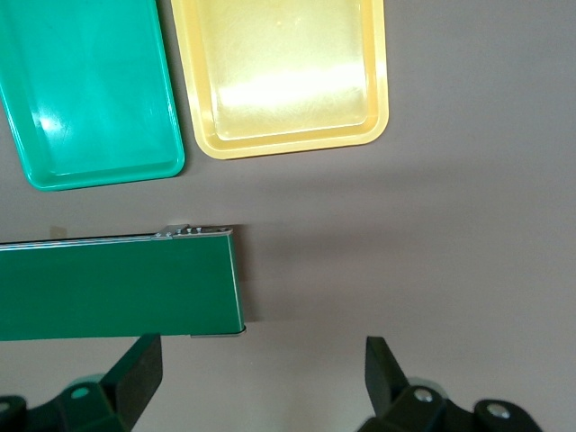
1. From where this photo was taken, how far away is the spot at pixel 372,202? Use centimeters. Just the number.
51.4
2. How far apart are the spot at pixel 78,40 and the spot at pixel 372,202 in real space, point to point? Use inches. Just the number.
18.9
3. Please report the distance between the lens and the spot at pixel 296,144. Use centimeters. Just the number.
47.9
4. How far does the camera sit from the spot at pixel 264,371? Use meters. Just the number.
0.604
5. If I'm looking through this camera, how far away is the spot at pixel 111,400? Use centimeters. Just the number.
11.0
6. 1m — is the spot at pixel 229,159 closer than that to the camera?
Yes
